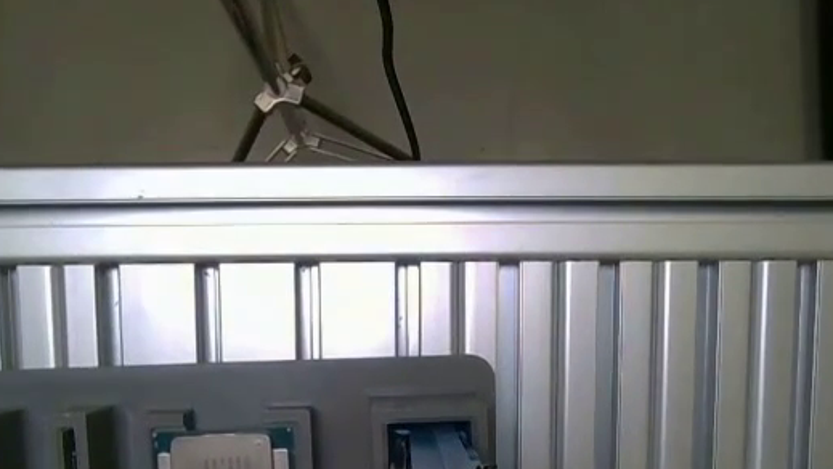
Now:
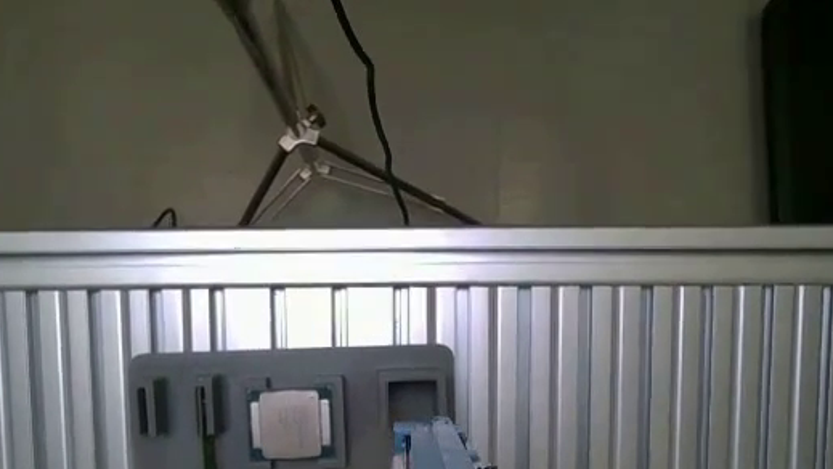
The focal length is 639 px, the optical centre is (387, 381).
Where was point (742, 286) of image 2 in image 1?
out of view
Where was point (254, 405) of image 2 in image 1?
[164, 458]
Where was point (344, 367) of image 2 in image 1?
[314, 392]
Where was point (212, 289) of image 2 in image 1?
[101, 266]
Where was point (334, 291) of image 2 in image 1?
[300, 269]
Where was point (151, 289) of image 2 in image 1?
[1, 266]
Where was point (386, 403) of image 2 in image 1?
[383, 455]
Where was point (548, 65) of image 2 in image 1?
[571, 24]
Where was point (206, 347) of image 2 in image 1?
[92, 361]
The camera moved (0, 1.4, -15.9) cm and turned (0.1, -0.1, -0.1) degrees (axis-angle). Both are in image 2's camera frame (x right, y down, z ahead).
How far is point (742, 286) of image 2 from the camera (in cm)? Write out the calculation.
Match in image 1: out of view, so can't triangulate
Estimated depth ≈ 41.4 cm
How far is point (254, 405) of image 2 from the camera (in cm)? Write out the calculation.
Match in image 1: (164, 458)
Lens distortion: small
Corrected for the turn = (164, 458) rotated by (-0.1, 0.1, 0.1) degrees = (165, 459)
Shift in x = 165 - 254 = -89 px
Pixels from centre = 165 - 387 = -222 px
Depth = (focal length × move right - pixels from centre × move ahead) / shift = (639 × 0 - (-222) × (-15.9)) / (-89) = (0 - 3529.8) / (-89) = -3529.8 / (-89) = 39.7 cm
